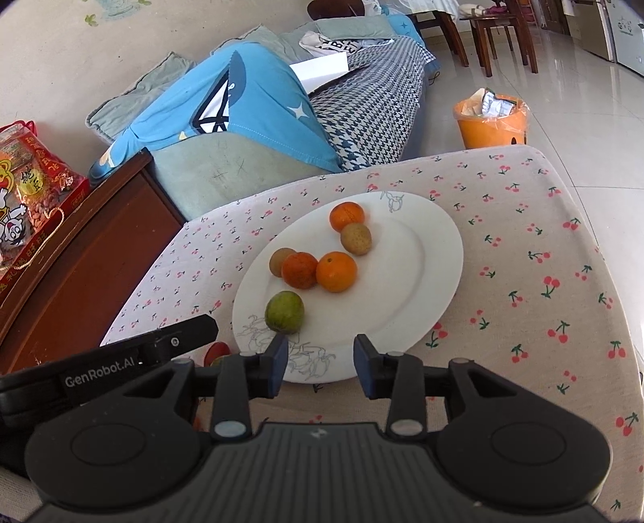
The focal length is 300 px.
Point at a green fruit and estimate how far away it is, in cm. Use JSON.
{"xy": [285, 309], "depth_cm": 21.9}
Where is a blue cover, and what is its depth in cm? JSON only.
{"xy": [244, 91], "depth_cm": 32.0}
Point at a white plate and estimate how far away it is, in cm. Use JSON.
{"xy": [405, 285], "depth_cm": 21.1}
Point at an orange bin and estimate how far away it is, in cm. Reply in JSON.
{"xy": [479, 131], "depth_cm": 55.5}
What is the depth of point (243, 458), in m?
0.05
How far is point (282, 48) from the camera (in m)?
1.06
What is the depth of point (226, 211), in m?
0.47
